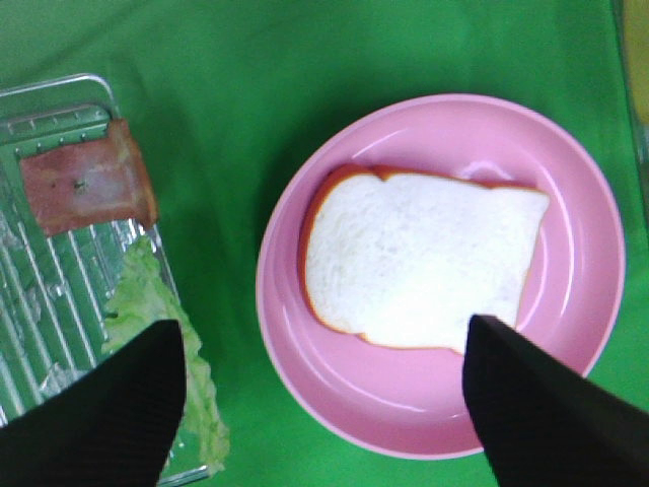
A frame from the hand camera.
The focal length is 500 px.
If the lettuce slid sideways at a constant speed, which way, right or left, would get it out of the photo sooner?
Options: left | right

left

Suppose the lettuce gets flicked horizontally so it leaves the picture as soon as possible. Does it go left or right?
Options: right | left

left

